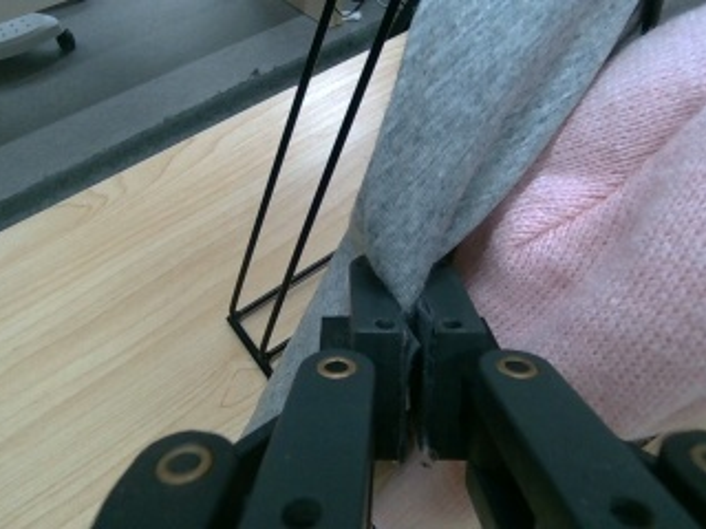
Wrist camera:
What's the distance from my viewpoint to the soft grey knit hat at pixel (475,133)? about 83 mm
How far off is the spot at (400,113) from whoever took this picture? about 87 mm
Can you tell me which is farther away, the spot at (660,95) or the spot at (3,344)? the spot at (3,344)
Would the spot at (40,329) be farther from the viewpoint than the spot at (104,210)? no
what is distance of the spot at (451,153) to the camera about 84 mm
the depth at the spot at (506,128)? about 91 mm
